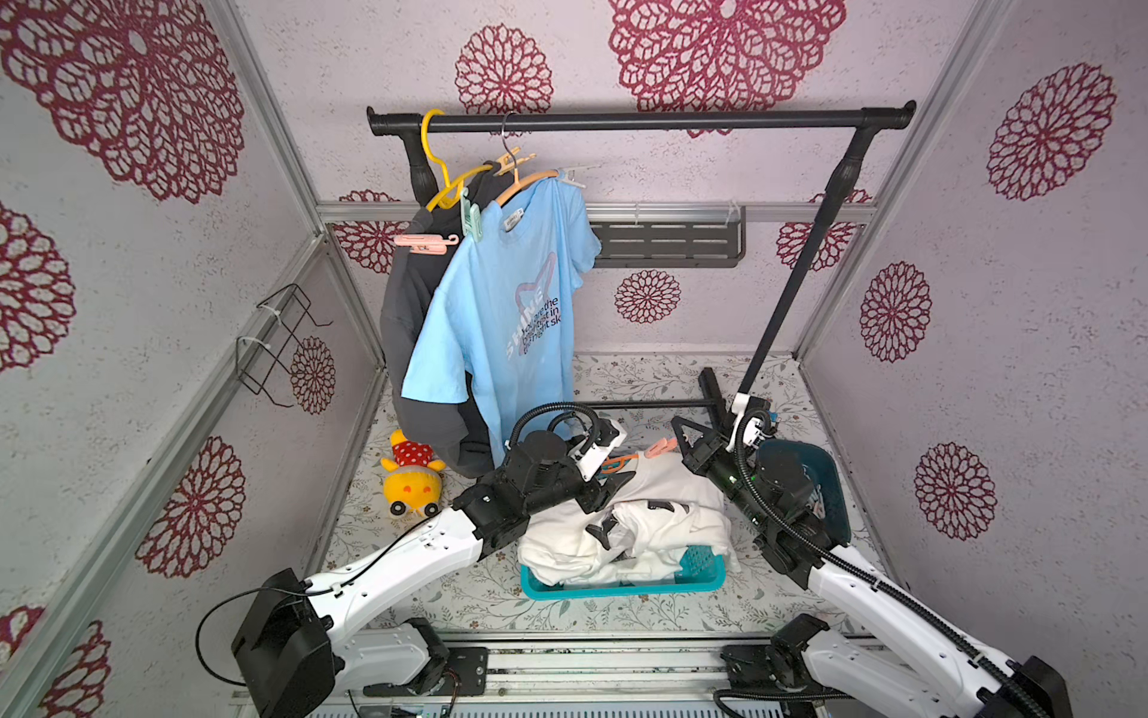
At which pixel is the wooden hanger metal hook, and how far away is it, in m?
(519, 184), 0.587 m
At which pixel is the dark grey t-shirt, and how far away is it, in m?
(453, 441), 0.733 m
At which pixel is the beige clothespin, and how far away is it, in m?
(505, 163), 0.692 m
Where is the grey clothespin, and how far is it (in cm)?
(570, 176), 68.8 cm
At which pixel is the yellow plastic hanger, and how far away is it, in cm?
(452, 192), 62.1 cm
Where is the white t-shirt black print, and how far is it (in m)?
(668, 505), 0.797 m
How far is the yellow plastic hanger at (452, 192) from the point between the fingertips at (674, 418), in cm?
47.8
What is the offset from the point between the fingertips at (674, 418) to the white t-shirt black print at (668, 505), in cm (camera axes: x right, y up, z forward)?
0.3, -15.9, 6.3
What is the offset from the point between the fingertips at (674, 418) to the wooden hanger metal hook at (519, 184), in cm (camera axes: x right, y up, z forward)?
-23.9, 31.5, -14.8
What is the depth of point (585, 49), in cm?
74.5
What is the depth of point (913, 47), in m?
0.748
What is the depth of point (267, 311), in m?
0.794
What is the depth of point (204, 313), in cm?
67.9
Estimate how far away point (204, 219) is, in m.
0.676
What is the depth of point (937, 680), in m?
0.444
